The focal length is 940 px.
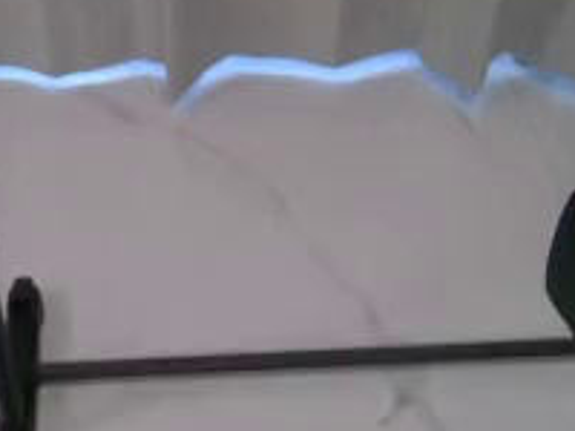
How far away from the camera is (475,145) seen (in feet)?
4.382

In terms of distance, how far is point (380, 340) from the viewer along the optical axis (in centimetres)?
104.4

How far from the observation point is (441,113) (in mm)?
1392

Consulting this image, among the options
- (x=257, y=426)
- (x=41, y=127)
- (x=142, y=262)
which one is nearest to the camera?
(x=257, y=426)

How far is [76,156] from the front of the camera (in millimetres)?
1260

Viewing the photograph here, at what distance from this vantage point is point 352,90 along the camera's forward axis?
1.425 metres

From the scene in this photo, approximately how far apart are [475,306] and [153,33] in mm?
598

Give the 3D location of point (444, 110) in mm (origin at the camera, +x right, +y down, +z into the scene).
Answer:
(218, -149, 1399)

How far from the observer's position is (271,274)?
43.65 inches

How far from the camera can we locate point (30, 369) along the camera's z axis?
936 mm

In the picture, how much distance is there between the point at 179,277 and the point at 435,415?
327 millimetres

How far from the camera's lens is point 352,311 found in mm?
1074

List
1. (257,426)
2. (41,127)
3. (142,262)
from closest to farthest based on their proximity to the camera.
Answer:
1. (257,426)
2. (142,262)
3. (41,127)

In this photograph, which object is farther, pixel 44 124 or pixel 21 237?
pixel 44 124

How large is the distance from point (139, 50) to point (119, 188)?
0.889 feet

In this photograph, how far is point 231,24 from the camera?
137.7cm

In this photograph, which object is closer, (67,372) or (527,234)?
(67,372)

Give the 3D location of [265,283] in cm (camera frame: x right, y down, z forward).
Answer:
(-2.8, 8.0, 109.5)

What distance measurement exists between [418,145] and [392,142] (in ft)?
0.113

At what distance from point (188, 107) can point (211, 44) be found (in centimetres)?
9.9

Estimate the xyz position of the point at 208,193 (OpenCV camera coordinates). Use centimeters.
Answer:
(-10.5, -2.7, 121.4)

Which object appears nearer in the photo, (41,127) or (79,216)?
(79,216)

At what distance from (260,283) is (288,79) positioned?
445mm
